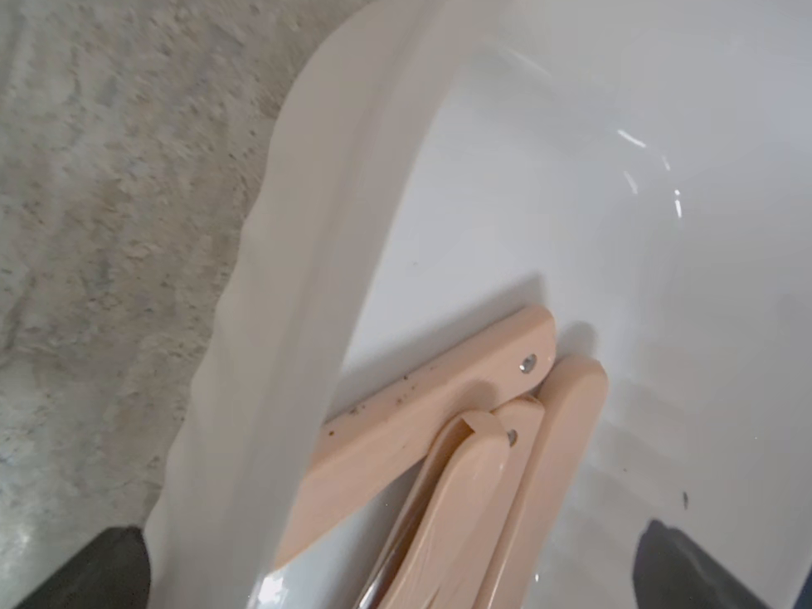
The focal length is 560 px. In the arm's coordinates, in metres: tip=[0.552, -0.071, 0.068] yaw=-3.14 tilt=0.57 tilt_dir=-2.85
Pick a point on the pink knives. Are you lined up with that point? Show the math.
Pink knives: pixel (449, 537)
Spot straight below the gripper: (298, 403)
Error right in the picture: about 0.039 m
Error up in the picture: about -0.050 m
Picture right, in the arm's axes = (cos(yaw), sin(yaw)) = (cos(-3.14), sin(-3.14)) = (-1.000, -0.002)
Picture up, in the arm's axes = (-sin(yaw), cos(yaw)) = (0.002, -1.000)
Move = error right * picture right + error up * picture up = 0.039 * (-1.000, -0.002) + (-0.050) * (0.002, -1.000) = (-0.039, 0.050) m
Target = tip + move = (0.552, -0.071) + (-0.039, 0.050) = (0.513, -0.021) m
Length of the move = sqrt((-0.039)^2 + 0.050^2) = 0.063 m
Lined up (within 0.02 m)? 0.063 >= 0.02, so no
